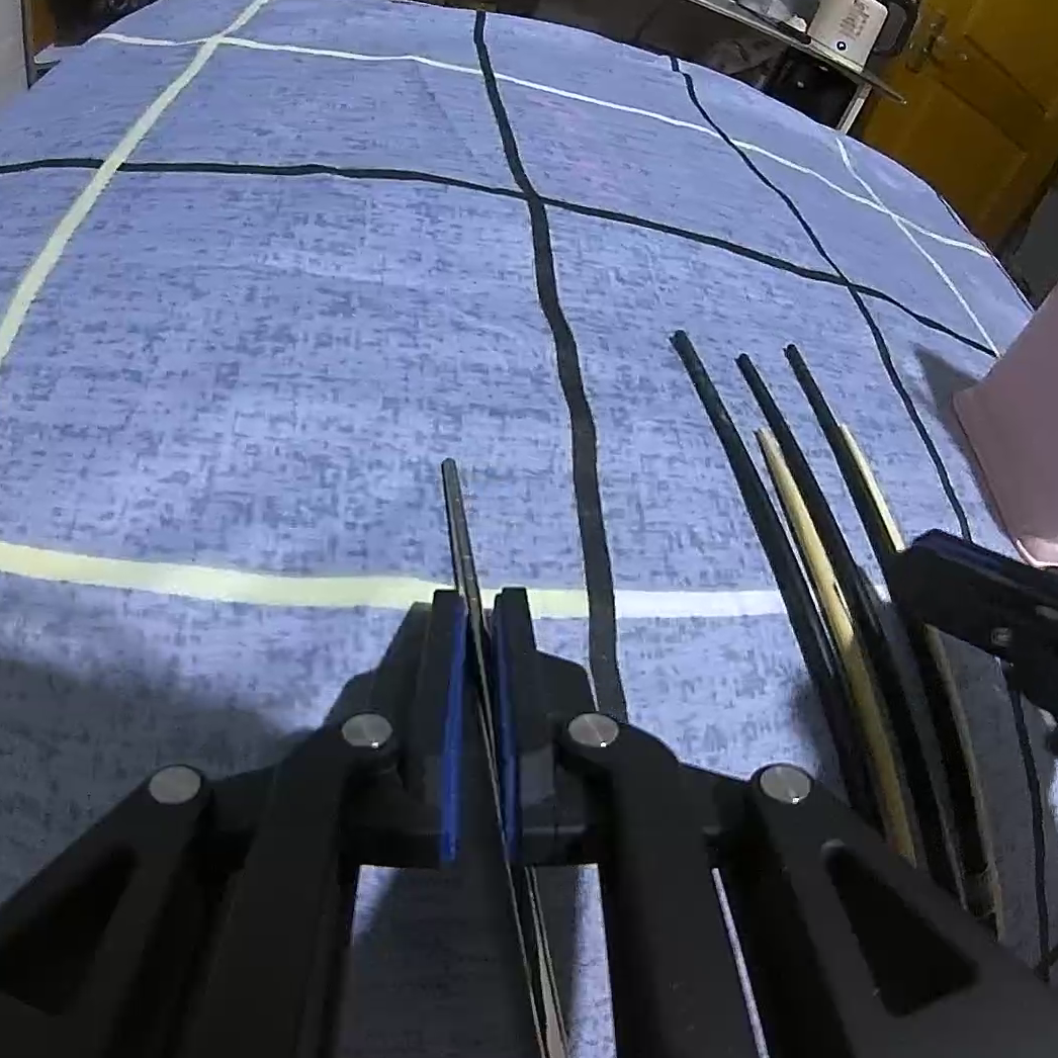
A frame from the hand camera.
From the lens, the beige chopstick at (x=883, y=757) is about 0.123 meters away.
